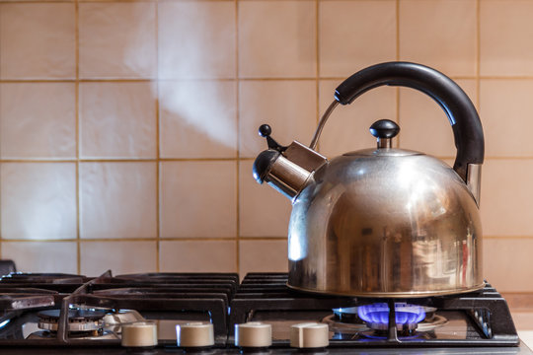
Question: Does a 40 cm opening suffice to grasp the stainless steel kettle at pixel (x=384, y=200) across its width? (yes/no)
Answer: yes

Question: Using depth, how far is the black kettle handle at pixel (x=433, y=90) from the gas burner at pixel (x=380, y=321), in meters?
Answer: approx. 0.258 m

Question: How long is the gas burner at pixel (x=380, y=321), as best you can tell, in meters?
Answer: approx. 0.129 m

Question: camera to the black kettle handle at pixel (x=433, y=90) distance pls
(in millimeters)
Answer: approx. 1102 mm

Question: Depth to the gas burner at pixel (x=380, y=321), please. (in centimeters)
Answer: approx. 104.5 cm

